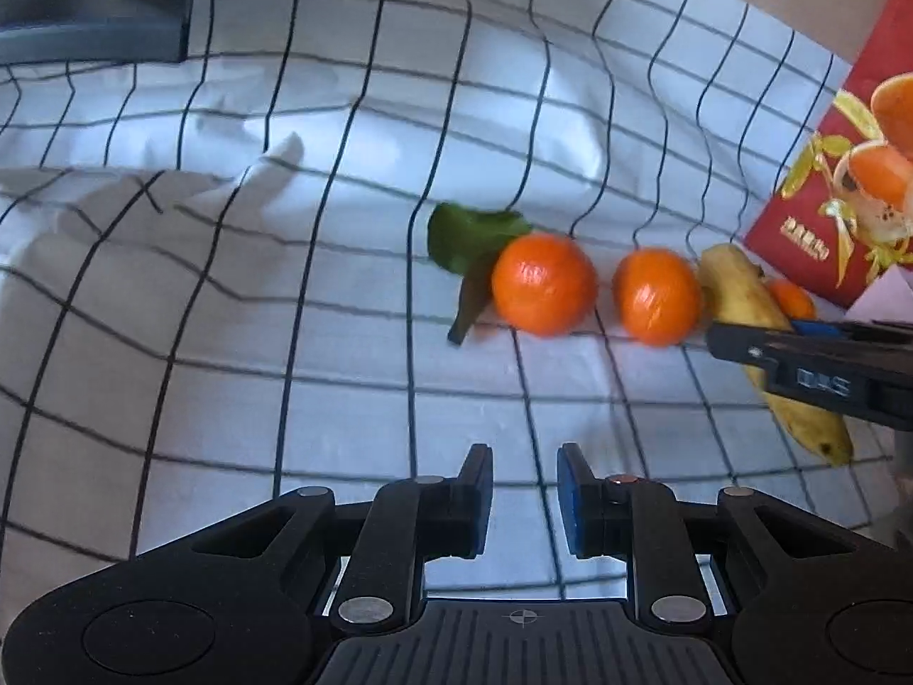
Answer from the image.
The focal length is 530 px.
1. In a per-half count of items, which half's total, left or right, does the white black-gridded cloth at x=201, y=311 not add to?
Right.
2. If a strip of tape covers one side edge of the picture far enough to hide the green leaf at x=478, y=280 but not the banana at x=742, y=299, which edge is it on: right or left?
Left.
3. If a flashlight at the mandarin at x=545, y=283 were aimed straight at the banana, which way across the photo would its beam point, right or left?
Right.
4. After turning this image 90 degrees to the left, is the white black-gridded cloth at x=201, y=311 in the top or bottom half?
Bottom.
